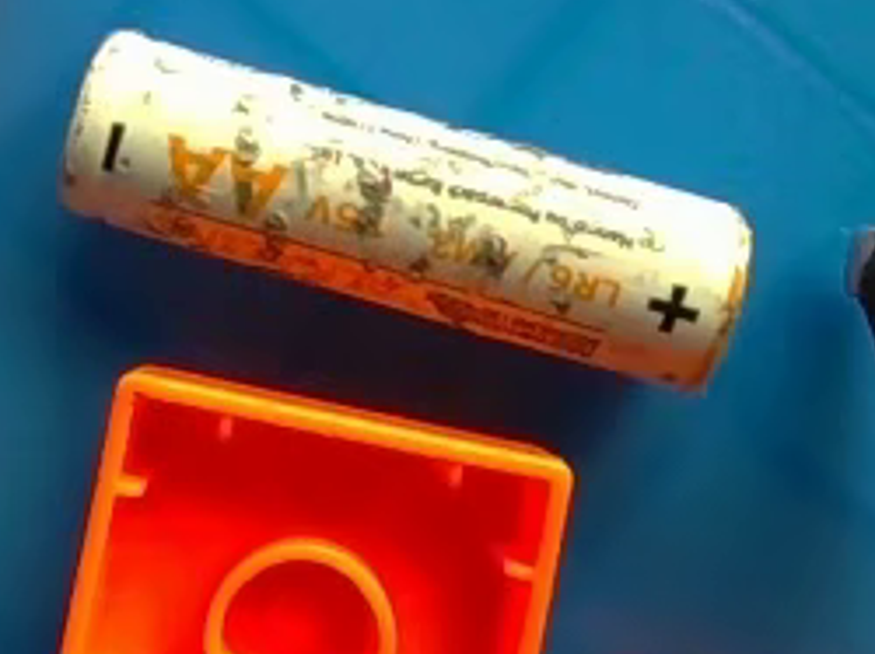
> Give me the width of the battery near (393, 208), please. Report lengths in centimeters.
1.3 centimeters.
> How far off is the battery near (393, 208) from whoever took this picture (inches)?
3.7 inches.
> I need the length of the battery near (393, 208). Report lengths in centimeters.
4.7 centimeters.
